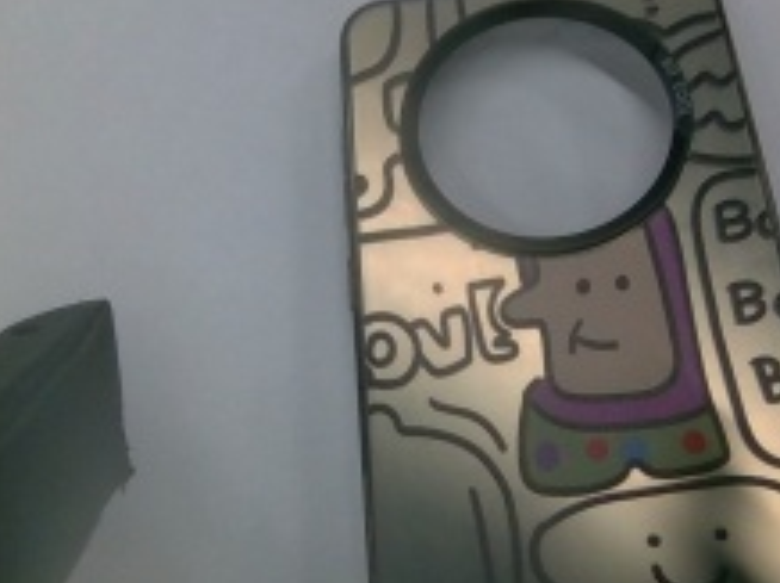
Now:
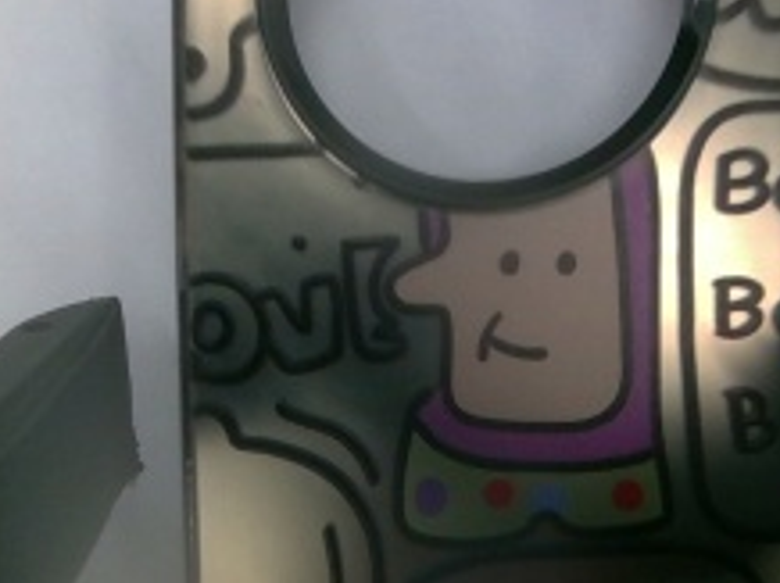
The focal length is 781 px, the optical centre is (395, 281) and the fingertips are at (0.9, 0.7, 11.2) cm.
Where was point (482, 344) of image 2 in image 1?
[571, 342]
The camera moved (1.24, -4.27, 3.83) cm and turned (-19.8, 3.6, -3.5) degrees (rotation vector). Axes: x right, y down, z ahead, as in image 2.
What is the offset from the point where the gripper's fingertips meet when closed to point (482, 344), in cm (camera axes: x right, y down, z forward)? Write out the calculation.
Match in image 1: (571, 342)
Lens distortion: small
With the camera's turn undone = (571, 342) rotated by (19.8, -3.6, 3.5) degrees = (529, 77)
Disparity in y = 77 − 344 = -267 px
Pixels from centre = 77 − 281 = -204 px
Depth = (focal length × move down − pixels from centre × move ahead) / disparity = (781 × (-4.27) − (-204) × 3.83) / (-267) = (-3334.87 − (-781.32)) / (-267) = -2553.55 / (-267) = 9.6 cm
Right of the camera = (x − centre x) × depth / focal length = (482 − 395) × 9.6 / 781 = 1.1 cm
Down from the camera = (y − centre y) × depth / focal length = (344 − 281) × 9.6 / 781 = 0.8 cm
Offset = (right, down, depth) − fingertips = (1.1, 0.8, 9.6) − (0.9, 0.7, 11.2) = (0.2, 0.1, -1.6) cm
Between the fingers? yes
